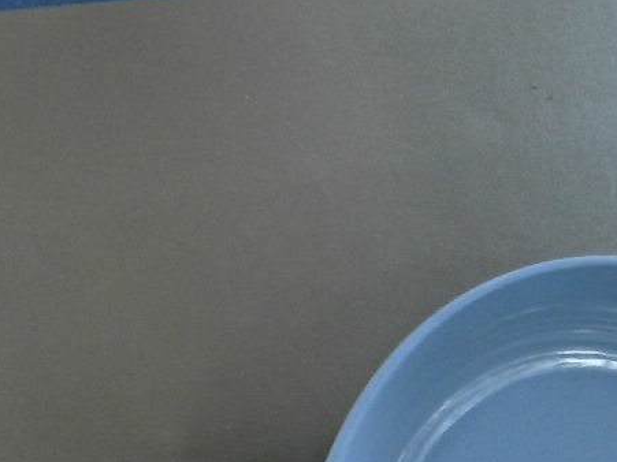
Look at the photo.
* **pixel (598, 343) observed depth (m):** 0.195
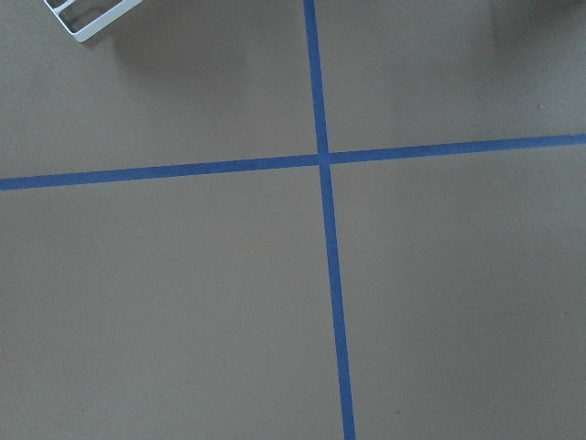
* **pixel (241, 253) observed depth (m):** 0.367
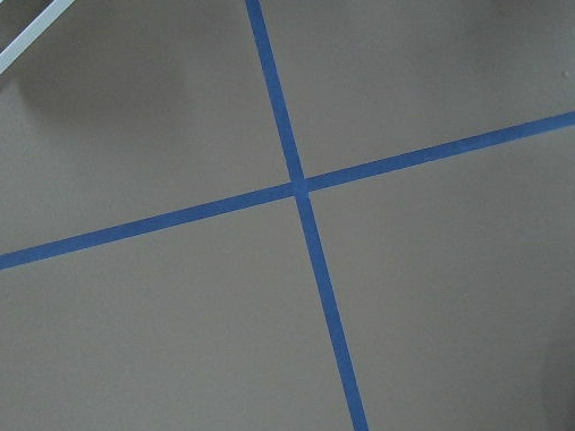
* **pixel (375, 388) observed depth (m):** 0.357
